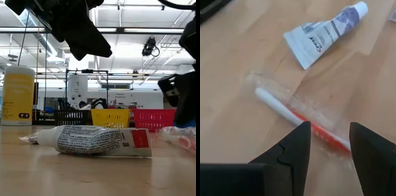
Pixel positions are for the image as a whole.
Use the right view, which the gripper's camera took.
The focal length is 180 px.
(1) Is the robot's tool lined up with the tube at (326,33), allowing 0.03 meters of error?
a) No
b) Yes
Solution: a
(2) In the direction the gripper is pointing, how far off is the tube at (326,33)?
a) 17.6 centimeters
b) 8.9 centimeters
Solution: b
